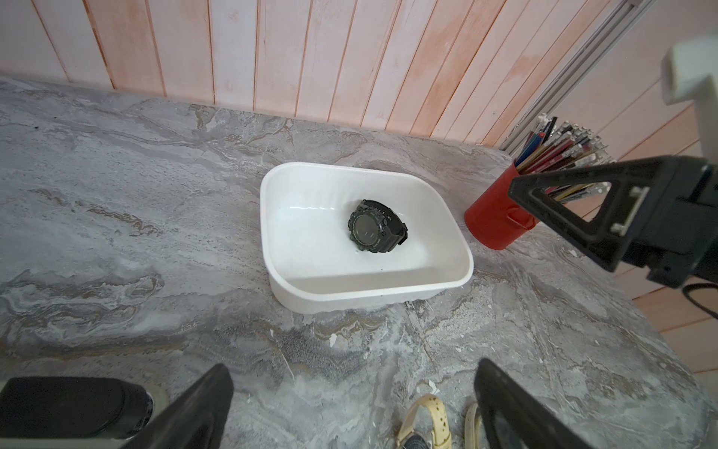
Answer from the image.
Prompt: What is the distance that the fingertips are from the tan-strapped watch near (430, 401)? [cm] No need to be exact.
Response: 13

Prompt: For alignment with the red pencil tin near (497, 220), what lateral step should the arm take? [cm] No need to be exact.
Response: 23 to the right

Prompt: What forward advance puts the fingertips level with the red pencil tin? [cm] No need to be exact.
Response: 30

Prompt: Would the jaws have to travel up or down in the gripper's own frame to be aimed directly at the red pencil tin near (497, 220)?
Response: down

